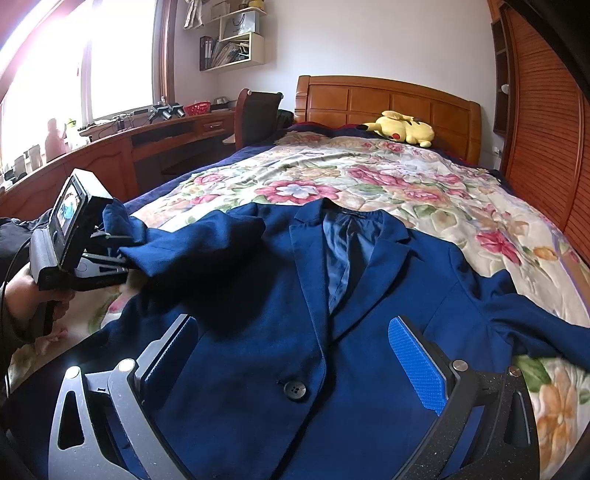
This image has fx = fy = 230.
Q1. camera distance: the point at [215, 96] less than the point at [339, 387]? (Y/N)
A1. N

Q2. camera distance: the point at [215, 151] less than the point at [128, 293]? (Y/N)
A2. N

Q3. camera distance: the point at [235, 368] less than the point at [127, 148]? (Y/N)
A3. Y

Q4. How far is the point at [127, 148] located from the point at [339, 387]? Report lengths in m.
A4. 1.261 m

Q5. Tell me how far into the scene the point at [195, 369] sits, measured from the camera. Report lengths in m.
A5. 0.172 m

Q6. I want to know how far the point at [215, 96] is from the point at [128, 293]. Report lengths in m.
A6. 2.140 m

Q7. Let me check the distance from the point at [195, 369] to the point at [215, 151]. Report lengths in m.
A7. 1.513 m

